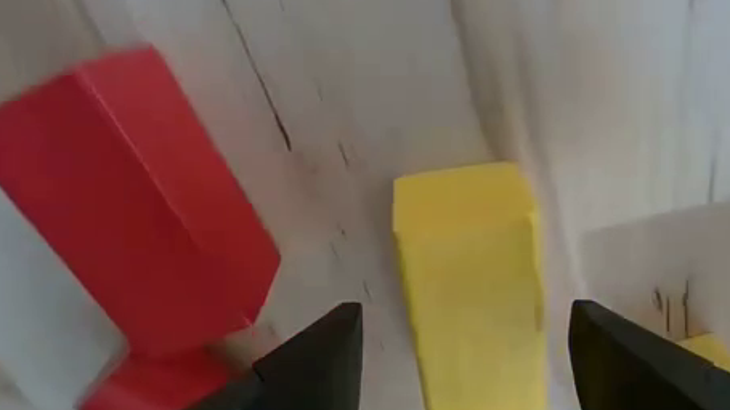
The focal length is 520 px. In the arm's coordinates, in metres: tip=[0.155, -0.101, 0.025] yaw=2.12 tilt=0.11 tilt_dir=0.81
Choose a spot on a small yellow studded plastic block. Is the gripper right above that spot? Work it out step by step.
Small yellow studded plastic block: at (472, 293)
Where the gripper would land: (460, 316)
Offset right in the image: about 0.001 m
Offset up in the image: about 0.006 m
Image right, in the arm's axes = (cos(yaw), sin(yaw)) = (cos(2.12), sin(2.12)) = (-0.522, 0.853)
Image up, in the arm's axes = (-sin(yaw), cos(yaw)) = (-0.853, -0.522)
Move = offset right * image right + offset up * image up = 0.001 * (-0.522, 0.853) + 0.006 * (-0.853, -0.522) = (-0.006, -0.002) m
New position = tip + move = (0.155, -0.101) + (-0.006, -0.002) = (0.149, -0.103) m
Distance to move = sqrt((-0.006)^2 + (-0.002)^2) = 0.006 m
Lined up (within 0.02 m)? 0.006 < 0.02, so yes
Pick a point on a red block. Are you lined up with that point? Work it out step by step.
Red block: at (125, 196)
Where the gripper would land: (460, 316)
Offset right in the image: about -0.066 m
Offset up in the image: about 0.029 m
Image right, in the arm's axes = (cos(yaw), sin(yaw)) = (cos(2.12), sin(2.12)) = (-0.522, 0.853)
Image up, in the arm's axes = (-sin(yaw), cos(yaw)) = (-0.853, -0.522)
Move = offset right * image right + offset up * image up = -0.066 * (-0.522, 0.853) + 0.029 * (-0.853, -0.522) = (0.010, -0.071) m
New position = tip + move = (0.155, -0.101) + (0.010, -0.071) = (0.165, -0.172) m
Distance to move = sqrt(0.010^2 + (-0.071)^2) = 0.072 m
Lined up (within 0.02 m)? 0.072 >= 0.02, so no
